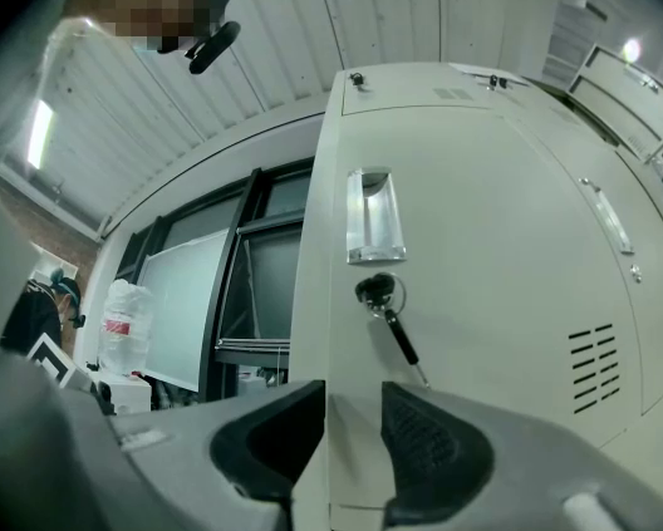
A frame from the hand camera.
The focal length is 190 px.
- nearer item, the nearly shut locker door at <491, 291> vs point <234, 142>: nearly shut locker door at <491, 291>
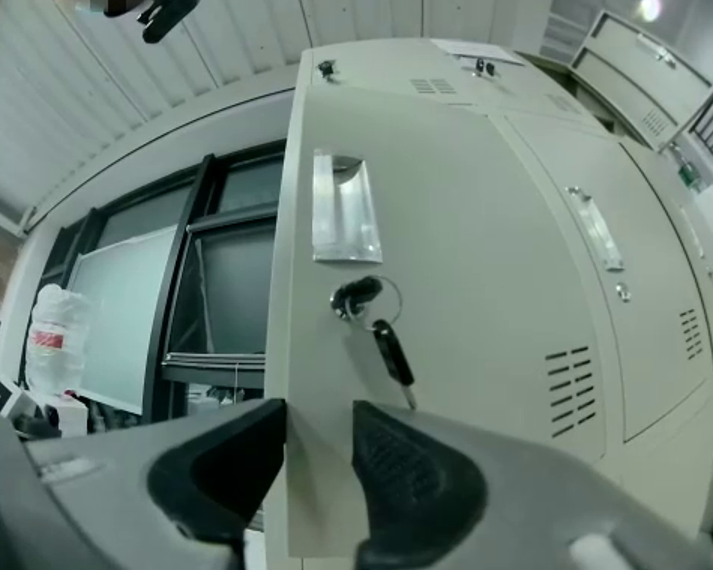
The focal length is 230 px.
- nearer item, point <227, 282> vs point <149, 362>: point <149, 362>
